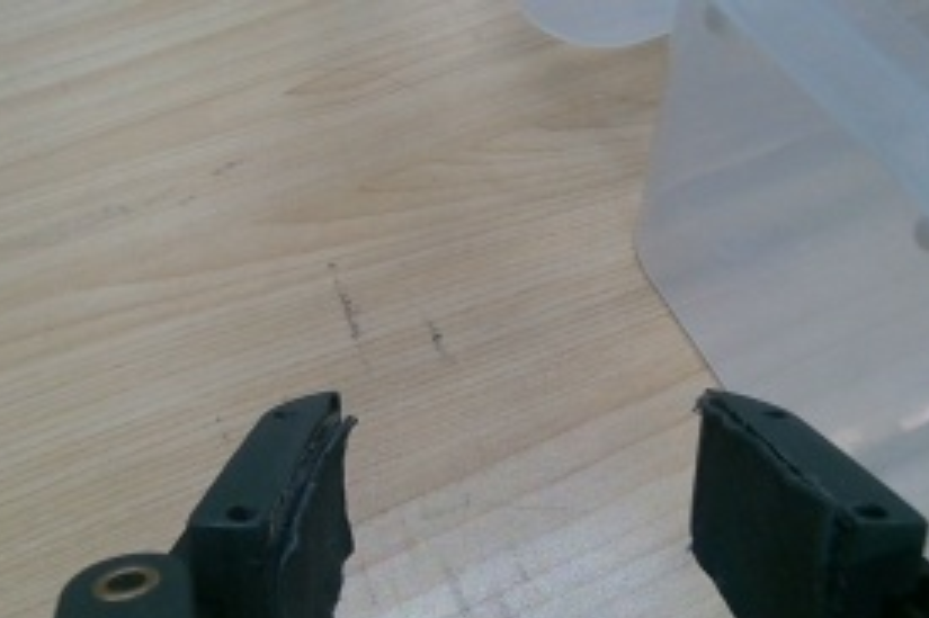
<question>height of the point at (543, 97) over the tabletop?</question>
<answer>0.0 cm</answer>
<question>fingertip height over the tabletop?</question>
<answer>7.2 cm</answer>
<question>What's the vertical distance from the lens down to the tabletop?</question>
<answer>17.6 cm</answer>
